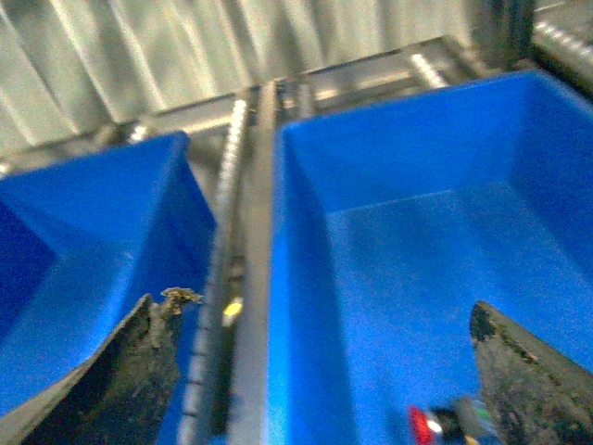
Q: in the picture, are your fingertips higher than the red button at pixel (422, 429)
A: Yes.
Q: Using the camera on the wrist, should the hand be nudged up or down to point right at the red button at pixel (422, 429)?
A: down
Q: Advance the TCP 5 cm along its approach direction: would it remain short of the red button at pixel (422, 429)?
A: Yes.
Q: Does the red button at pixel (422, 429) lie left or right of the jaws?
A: right
